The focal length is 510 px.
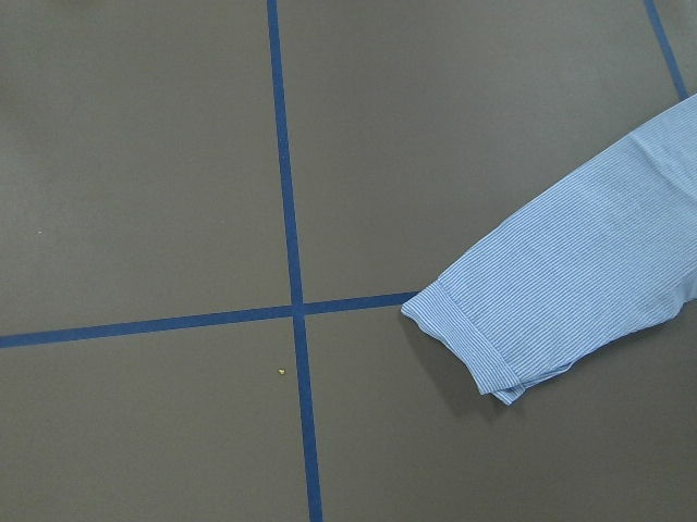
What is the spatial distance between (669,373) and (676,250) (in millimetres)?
110

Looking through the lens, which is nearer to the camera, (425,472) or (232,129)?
(425,472)

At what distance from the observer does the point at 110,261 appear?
441mm

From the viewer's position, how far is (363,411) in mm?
409

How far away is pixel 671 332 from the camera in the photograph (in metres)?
0.43

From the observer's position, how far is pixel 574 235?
455 millimetres

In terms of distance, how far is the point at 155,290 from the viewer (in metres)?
0.43

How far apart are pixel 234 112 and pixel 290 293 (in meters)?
0.19

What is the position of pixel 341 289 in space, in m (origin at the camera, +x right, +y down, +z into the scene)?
(-0.007, 0.022, 0.439)

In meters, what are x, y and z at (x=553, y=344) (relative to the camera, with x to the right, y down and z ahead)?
(0.170, 0.067, 0.421)

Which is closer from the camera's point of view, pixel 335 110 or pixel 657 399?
pixel 657 399

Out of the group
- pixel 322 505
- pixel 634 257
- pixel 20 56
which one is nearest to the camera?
pixel 322 505

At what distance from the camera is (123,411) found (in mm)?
405

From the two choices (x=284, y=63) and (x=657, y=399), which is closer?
(x=657, y=399)

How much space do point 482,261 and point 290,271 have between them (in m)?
0.17

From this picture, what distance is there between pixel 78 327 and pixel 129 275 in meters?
0.06

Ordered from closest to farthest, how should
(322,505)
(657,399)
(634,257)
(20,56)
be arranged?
1. (322,505)
2. (657,399)
3. (634,257)
4. (20,56)

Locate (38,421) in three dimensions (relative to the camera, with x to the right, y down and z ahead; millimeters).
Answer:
(-246, 125, 401)

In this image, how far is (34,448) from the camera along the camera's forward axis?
1.295ft

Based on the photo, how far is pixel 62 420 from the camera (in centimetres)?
40.2

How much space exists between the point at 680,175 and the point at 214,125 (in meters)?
0.44

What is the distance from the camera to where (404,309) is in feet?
1.41

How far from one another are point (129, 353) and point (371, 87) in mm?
331
